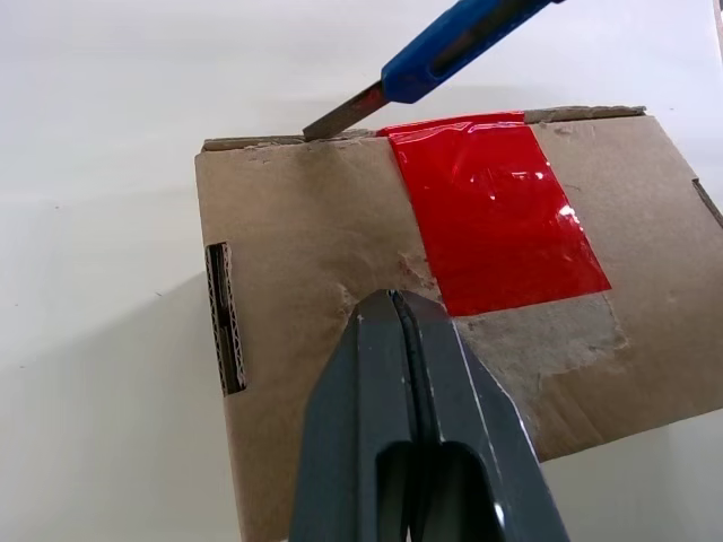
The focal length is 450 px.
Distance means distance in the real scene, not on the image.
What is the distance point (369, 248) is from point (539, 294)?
43 mm

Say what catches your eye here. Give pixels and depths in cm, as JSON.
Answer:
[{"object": "slim blue pen-shaped cutter", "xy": [451, 51], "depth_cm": 9.5}]

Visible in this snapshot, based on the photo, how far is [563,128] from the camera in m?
0.136

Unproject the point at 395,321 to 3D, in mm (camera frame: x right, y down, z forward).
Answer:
(6, 9, 82)

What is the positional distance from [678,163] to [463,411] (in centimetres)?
12.8

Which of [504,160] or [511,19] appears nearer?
[511,19]

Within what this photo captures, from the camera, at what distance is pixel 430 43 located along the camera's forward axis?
97 millimetres

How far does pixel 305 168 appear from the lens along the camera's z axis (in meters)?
0.118

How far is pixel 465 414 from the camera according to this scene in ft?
0.197

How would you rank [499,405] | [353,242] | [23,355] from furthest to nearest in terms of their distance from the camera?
[23,355]
[353,242]
[499,405]

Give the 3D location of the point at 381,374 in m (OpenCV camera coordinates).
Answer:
(0.003, 0.015, 0.065)

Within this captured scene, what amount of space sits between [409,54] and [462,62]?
0.012 m

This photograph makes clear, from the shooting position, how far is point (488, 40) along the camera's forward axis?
0.092 m

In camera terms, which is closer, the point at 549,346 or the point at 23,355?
the point at 549,346

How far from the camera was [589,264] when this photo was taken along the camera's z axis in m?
0.115

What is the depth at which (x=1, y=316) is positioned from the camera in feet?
0.476

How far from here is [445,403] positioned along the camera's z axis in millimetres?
61
